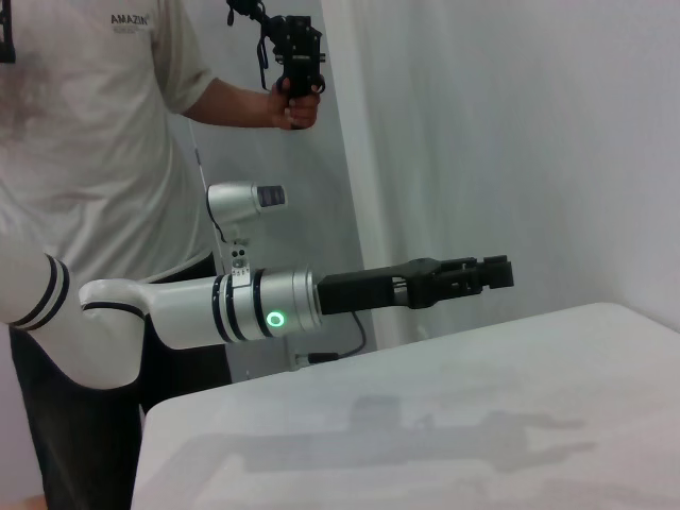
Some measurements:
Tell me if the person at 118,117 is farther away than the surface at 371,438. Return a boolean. true
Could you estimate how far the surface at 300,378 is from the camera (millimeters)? 740 mm
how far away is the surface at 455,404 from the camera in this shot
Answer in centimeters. 64.1 cm
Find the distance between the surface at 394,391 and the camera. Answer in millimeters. 680 mm
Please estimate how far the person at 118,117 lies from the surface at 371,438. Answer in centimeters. 71.2 cm
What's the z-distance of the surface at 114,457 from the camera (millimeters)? 1017 mm
